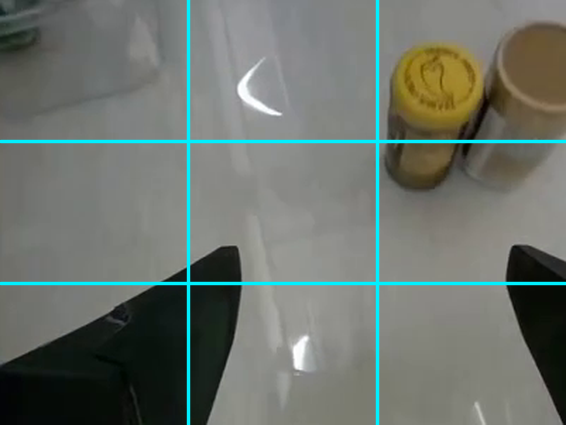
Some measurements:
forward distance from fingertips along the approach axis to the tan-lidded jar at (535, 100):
139 mm.
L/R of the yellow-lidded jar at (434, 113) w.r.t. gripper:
Right.
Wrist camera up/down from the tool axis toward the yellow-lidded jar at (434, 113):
Up.
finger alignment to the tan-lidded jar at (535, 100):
Right by 88 mm / up by 18 mm.
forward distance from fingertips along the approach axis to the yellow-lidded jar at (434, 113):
142 mm.
